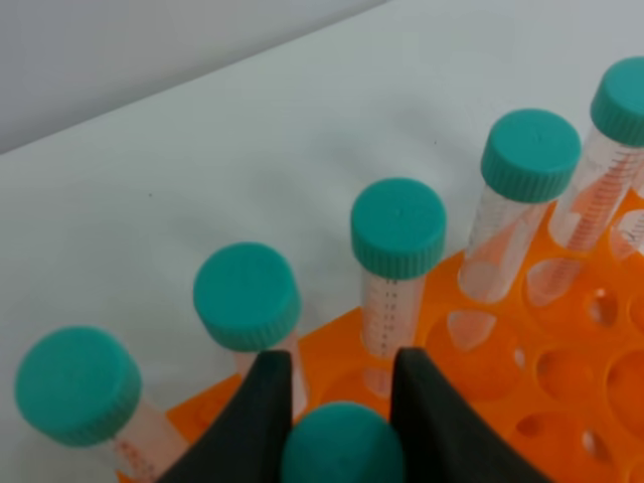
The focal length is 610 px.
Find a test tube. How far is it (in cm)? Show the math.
Location: (340, 445)
Opposite edges: (286, 442), (399, 442)
Size in the image = 399 - 286 = 113 px
True size: about 2.0 cm
Depth = focal length * true size / size in the image = 610 * 2.0 / 113 = 10.8 cm
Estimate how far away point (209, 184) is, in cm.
31.4
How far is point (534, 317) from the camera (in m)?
0.204
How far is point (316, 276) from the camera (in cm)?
27.9
